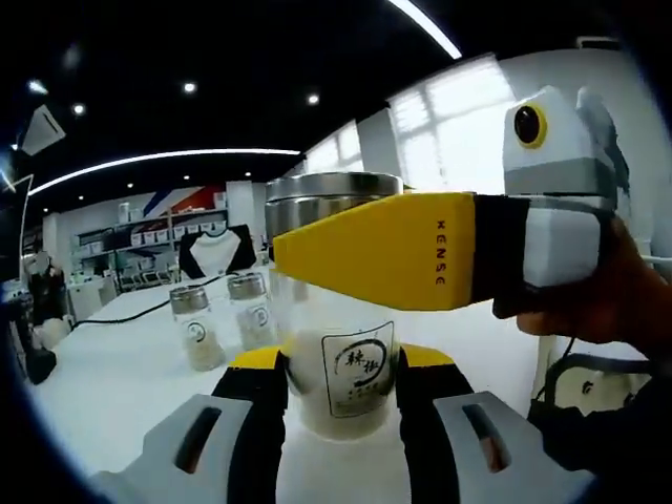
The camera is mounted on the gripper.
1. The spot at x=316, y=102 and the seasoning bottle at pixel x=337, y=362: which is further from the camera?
The spot at x=316, y=102, by depth.
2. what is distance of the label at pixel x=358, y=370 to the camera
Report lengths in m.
Depth: 0.076 m.
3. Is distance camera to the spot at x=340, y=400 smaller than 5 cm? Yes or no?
no
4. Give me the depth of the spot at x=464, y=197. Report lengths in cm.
Roughly 4.0 cm from the viewpoint.
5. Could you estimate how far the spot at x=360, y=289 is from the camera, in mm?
Somewhere near 47 mm.
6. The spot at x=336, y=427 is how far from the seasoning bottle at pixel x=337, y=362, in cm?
About 4.2 cm apart.
